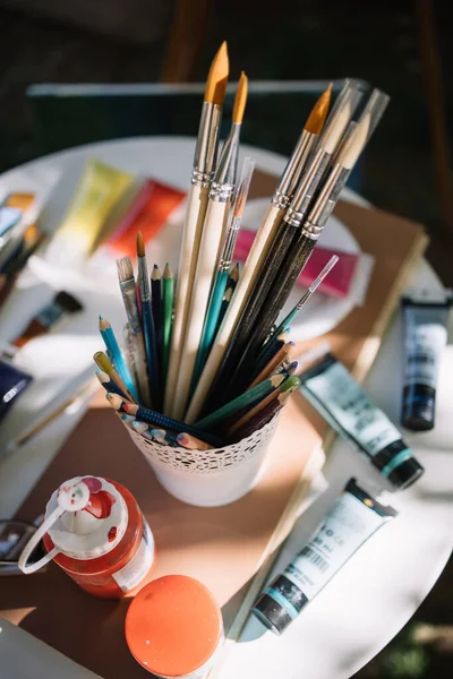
How far away from the viewer does the paint brush at (195, 208) sit?
A) 1101 millimetres
B) 687 millimetres
B) 687 millimetres
distance from camera to the plastic bottle with red paint at (95, 536)?
A) 320 millimetres
B) 471 millimetres
C) 217 millimetres
D) 694 millimetres
D) 694 millimetres
Which is the more faraway one, the surface at (23, 249) or the green colored pencil at (167, 316)?
A) the surface at (23, 249)
B) the green colored pencil at (167, 316)
A) the surface at (23, 249)
Find the real distance, not the image one, between the green colored pencil at (167, 316) and the white lace pencil holder at (208, 467).
A) 70 millimetres
B) 113 millimetres
B) 113 millimetres
How far back from the lens is the paint tube at (322, 557)?
A) 783 millimetres
B) 2034 millimetres
C) 1262 millimetres
A) 783 millimetres
Of the white lace pencil holder at (208, 467) and the surface at (13, 439), which sits deeper in the scene?
A) the white lace pencil holder at (208, 467)
B) the surface at (13, 439)
B) the surface at (13, 439)
What's the depth of the surface at (406, 448) in this frame?
A) 435 millimetres
B) 1593 millimetres
C) 833 millimetres
D) 3049 millimetres
C) 833 millimetres
